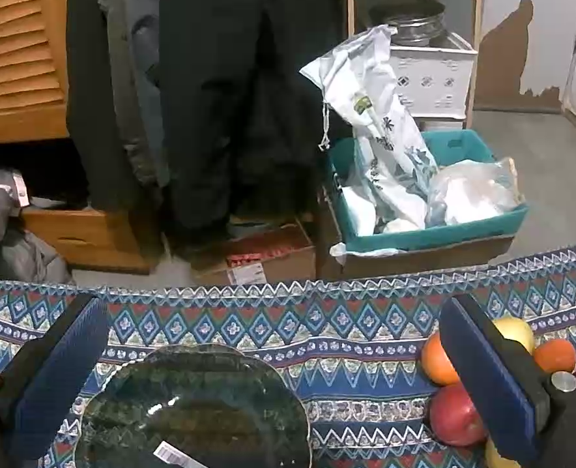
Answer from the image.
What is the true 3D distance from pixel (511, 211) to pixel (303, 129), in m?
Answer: 0.405 m
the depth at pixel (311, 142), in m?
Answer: 0.686 m
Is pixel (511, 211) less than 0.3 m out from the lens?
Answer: No
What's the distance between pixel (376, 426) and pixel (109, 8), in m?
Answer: 0.664 m
